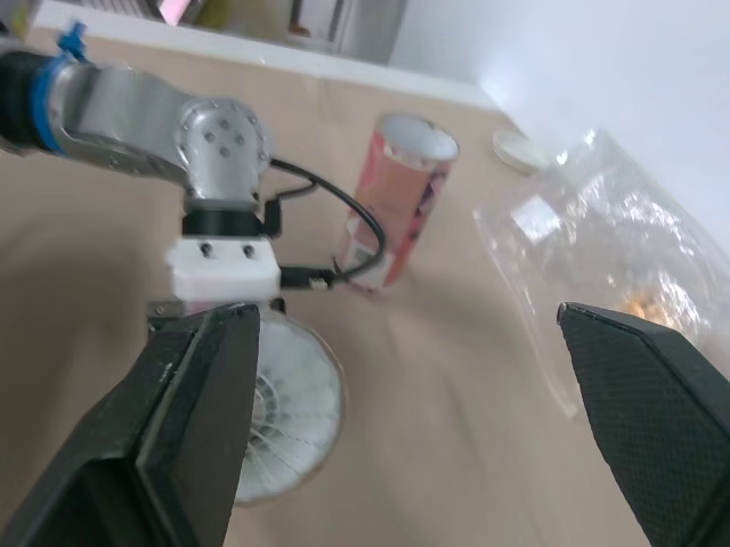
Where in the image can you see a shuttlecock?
(280,410)

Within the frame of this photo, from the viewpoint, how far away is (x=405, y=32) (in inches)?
44.25

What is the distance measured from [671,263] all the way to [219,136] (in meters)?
0.44

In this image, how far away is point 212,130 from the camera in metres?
0.26

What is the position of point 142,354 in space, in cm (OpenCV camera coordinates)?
(-3.5, 1.2, 6.9)

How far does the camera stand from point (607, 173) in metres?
0.51

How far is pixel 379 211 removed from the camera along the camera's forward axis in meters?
0.36

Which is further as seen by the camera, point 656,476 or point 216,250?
point 216,250

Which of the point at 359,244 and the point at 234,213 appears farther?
the point at 359,244

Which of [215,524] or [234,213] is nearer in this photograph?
[215,524]

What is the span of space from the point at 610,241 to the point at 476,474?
12.11 inches

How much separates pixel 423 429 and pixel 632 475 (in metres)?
0.27

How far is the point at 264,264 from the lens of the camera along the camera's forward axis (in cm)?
25.0

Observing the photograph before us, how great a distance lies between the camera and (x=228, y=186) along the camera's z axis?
0.855 feet

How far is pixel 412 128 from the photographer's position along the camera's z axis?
343 millimetres

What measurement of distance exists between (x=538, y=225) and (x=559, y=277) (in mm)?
73

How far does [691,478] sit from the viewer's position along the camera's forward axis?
0.06 meters

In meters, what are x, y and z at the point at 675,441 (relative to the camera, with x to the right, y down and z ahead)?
(0.046, 0.025, 0.065)
